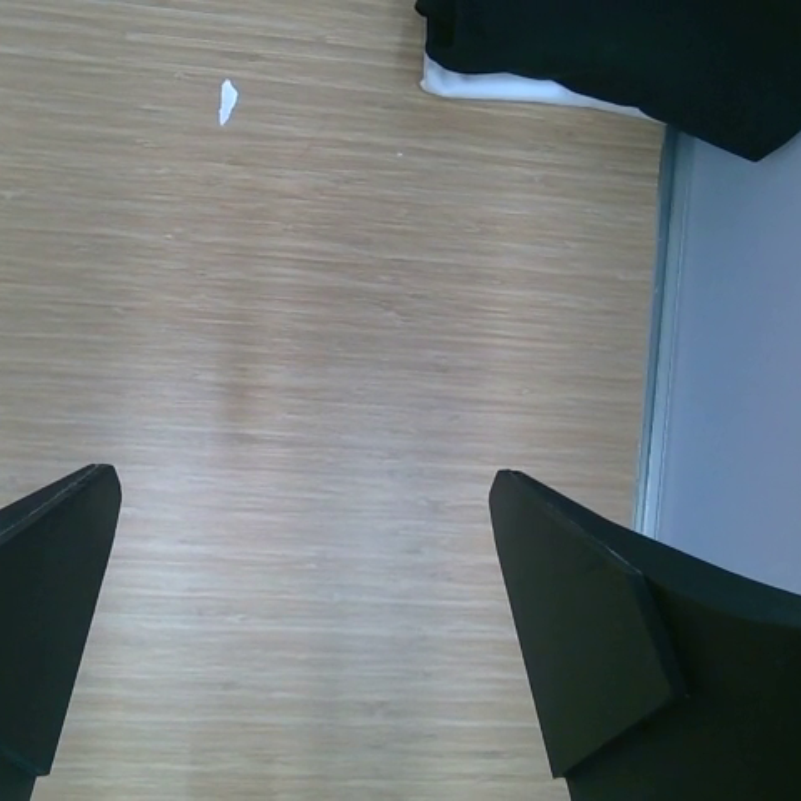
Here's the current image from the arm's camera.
How should the gripper move sideways to get away from the small white scrap @ (229, 95): to the left or to the right? Format: JSON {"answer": "right"}
In the picture, is the small white scrap @ (229, 95) further left or further right than the black t-shirt @ (736, 74)? Format: JSON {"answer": "left"}
Is 9 in forward too short, in the sense that the gripper's fingertips would stop short of the small white scrap @ (229, 95)? Format: JSON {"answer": true}
